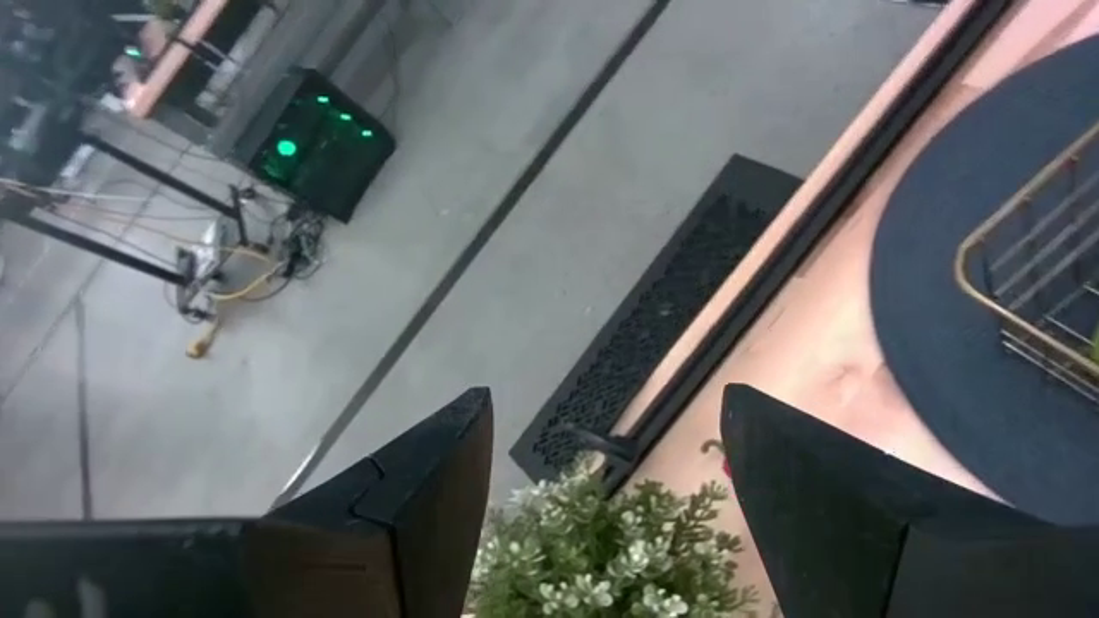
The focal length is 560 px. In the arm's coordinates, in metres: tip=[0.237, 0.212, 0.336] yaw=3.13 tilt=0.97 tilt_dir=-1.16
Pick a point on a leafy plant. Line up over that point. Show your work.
Leafy plant: at (600, 539)
Going straight down, the gripper lands at: (840, 559)
Gap right in the image ≈ -0.104 m
Gap up in the image ≈ 0.004 m
Image right, in the arm's axes = (cos(yaw), sin(yaw)) = (cos(3.13), sin(3.13)) = (-1.000, 0.012)
Image up, in the arm's axes = (-sin(yaw), cos(yaw)) = (-0.012, -1.000)
Move = gap right × image right + gap up × image up = -0.104 × (-1.000, 0.012) + 0.004 × (-0.012, -1.000) = (0.104, -0.005) m
Target = tip + move = (0.237, 0.212) + (0.104, -0.005) = (0.341, 0.207) m
Distance to move = √(0.104² + (-0.005)²) = 0.104 m
Lined up before moving (within 0.02 m)? 0.104 ≥ 0.02, so no
